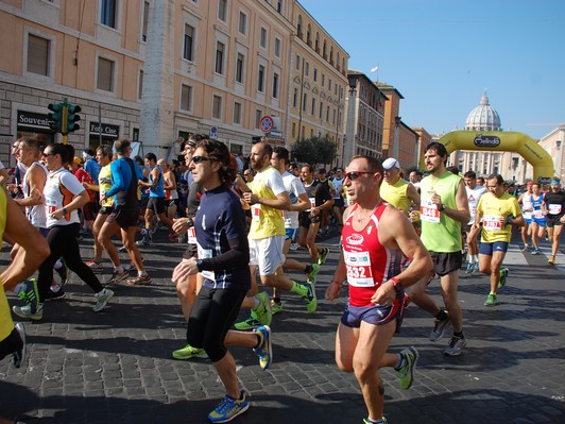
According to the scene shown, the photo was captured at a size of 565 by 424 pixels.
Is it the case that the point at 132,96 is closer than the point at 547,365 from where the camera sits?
No

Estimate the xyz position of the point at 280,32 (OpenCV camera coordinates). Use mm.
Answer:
(-138, -14833, 41221)

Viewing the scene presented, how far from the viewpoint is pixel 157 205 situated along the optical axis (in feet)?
37.4

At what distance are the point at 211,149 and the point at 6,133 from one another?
18.3 meters

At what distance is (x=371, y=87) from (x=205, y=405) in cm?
7648

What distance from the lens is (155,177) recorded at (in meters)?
11.0

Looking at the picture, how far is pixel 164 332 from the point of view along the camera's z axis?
5.15 m

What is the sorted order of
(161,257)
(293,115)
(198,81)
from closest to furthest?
1. (161,257)
2. (198,81)
3. (293,115)

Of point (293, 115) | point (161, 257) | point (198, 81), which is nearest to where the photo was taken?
point (161, 257)

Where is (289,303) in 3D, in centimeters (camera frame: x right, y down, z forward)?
(9, 122, 667)

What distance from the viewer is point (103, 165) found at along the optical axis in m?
8.39

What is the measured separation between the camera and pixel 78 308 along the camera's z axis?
5.77 metres

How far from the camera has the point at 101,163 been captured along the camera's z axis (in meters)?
8.32

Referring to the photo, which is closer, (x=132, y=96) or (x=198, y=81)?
(x=132, y=96)

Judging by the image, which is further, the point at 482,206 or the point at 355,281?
the point at 482,206

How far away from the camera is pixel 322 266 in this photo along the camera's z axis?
9.79 metres

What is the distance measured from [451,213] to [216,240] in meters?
2.80

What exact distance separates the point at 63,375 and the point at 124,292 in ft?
9.14

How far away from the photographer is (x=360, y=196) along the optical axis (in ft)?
10.9

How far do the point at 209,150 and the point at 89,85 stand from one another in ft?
69.4

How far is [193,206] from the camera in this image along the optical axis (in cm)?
459

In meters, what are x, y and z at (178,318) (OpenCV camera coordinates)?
(-1.18, 1.21, 5.68)

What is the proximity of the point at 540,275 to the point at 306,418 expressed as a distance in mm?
8596
